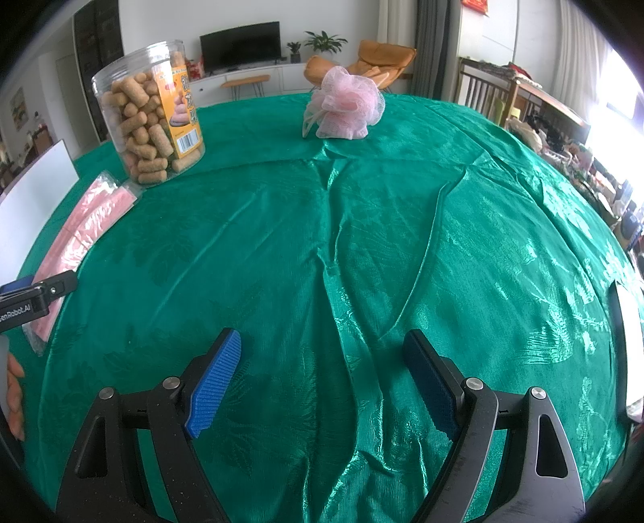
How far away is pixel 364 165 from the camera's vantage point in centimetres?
21.9

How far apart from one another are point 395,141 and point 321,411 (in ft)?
0.934

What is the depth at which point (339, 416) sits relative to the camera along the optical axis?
9.1 cm

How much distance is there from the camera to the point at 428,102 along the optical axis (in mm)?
427

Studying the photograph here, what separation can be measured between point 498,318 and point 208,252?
189 mm

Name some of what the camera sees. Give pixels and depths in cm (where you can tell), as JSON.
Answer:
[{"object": "jar", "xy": [151, 117], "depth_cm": 17.1}, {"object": "pink mesh bath pouf", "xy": [344, 105]}, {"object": "green tablecloth", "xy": [362, 241], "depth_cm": 15.6}]

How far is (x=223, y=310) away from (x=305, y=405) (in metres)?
0.066

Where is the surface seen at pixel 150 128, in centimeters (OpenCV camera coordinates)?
(-16.6, -13.6, 17.7)

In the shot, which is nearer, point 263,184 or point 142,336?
point 142,336

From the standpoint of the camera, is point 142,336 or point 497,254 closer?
point 142,336

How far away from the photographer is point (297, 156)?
235mm

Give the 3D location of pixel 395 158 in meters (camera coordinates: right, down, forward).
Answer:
(0.080, -0.110, 0.230)

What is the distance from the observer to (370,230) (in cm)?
16.2

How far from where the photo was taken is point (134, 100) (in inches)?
5.75

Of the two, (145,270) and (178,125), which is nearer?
(145,270)

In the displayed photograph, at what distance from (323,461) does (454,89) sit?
8.619 ft

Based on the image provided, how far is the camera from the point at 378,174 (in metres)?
0.209

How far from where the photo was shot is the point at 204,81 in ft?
6.259
